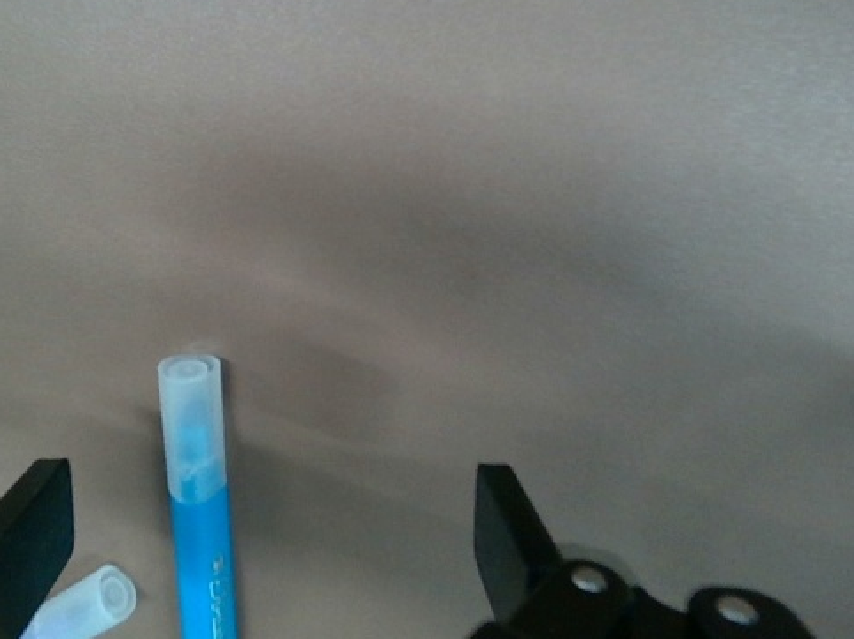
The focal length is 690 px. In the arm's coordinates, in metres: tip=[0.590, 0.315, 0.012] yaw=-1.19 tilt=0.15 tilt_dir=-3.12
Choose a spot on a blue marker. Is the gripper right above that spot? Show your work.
Blue marker: pixel (197, 514)
Spot straight below the gripper: (288, 440)
Error right in the picture ≈ -0.023 m
Error up in the picture ≈ -0.018 m
Picture right, in the arm's axes = (cos(yaw), sin(yaw)) = (cos(-1.19), sin(-1.19)) = (0.372, -0.928)
Picture up, in the arm's axes = (-sin(yaw), cos(yaw)) = (0.928, 0.372)
Move = error right * picture right + error up * picture up = -0.023 * (0.372, -0.928) + (-0.018) * (0.928, 0.372) = (-0.025, 0.015) m
Target = tip + move = (0.590, 0.315) + (-0.025, 0.015) = (0.565, 0.330) m
Distance to move = sqrt((-0.025)^2 + 0.015^2) = 0.029 m
Lined up (within 0.02 m)? 0.029 >= 0.02, so no
